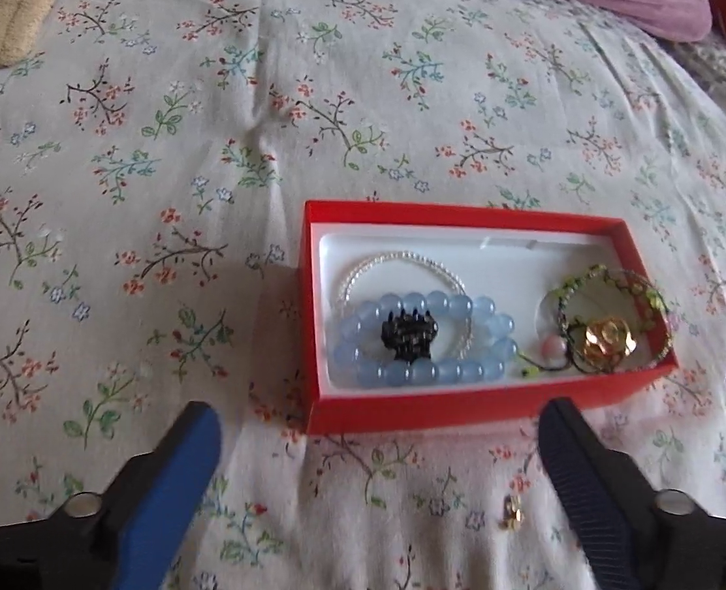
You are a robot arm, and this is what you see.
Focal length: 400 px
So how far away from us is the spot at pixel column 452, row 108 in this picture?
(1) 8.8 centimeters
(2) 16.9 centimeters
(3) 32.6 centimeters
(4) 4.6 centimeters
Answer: 3
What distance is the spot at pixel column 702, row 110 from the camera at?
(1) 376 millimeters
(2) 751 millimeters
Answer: 1
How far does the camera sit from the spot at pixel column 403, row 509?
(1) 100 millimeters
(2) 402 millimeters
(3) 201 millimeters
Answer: 3
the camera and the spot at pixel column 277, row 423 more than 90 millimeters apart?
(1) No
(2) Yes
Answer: 2
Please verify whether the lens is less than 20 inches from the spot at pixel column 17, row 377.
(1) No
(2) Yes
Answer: 2
